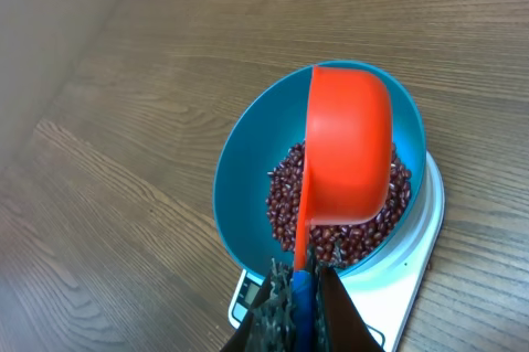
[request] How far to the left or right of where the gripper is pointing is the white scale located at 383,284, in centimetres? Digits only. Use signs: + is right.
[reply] +5.2
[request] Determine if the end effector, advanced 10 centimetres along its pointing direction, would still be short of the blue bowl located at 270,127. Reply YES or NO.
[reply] YES
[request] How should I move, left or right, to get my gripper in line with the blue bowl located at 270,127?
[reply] left
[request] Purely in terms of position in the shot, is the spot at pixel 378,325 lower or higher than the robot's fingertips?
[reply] lower
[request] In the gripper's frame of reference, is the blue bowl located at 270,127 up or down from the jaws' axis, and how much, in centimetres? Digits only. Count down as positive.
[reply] +4.1
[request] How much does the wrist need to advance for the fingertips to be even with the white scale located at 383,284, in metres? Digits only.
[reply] 0.133
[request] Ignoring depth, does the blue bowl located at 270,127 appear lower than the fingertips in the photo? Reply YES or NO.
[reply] NO
